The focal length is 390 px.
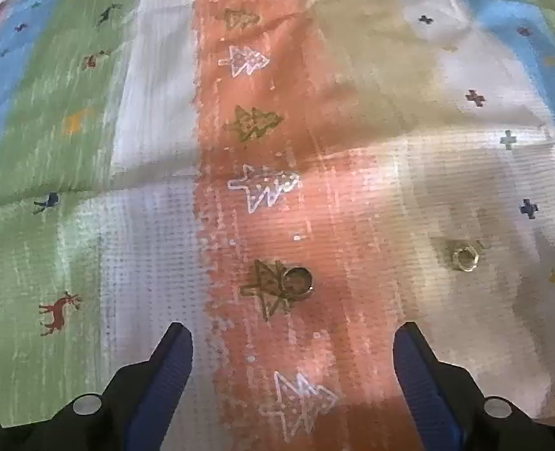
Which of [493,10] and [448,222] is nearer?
[448,222]

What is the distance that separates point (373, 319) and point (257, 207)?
9.7 cm

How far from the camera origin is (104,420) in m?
0.07

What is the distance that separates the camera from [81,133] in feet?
0.90

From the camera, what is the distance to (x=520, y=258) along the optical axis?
0.753 ft

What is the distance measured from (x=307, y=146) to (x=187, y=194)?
0.286 feet

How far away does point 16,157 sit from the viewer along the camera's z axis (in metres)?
0.27

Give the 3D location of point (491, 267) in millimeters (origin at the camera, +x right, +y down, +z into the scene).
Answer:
(141, 27, 229)

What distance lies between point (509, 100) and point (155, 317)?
0.33 metres

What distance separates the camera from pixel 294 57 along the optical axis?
0.31 meters

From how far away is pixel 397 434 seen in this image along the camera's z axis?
18.7 cm

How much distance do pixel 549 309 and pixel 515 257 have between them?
4.4 cm

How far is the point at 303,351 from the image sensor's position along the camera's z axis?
208 mm

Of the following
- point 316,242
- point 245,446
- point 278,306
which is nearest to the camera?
point 245,446

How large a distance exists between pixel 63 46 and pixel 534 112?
1.527 feet

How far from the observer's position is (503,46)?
0.33m

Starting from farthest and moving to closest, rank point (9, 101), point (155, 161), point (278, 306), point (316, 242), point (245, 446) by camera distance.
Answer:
point (9, 101), point (155, 161), point (316, 242), point (278, 306), point (245, 446)

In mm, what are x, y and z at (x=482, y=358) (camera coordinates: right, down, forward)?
(125, 81, 204)

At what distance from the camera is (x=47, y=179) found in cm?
25.5

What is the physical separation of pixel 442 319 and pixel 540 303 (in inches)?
2.98

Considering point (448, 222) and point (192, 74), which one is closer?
point (448, 222)

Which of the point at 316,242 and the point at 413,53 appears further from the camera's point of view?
the point at 413,53

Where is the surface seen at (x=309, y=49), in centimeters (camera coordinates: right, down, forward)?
(2.7, -15.4, 31.6)
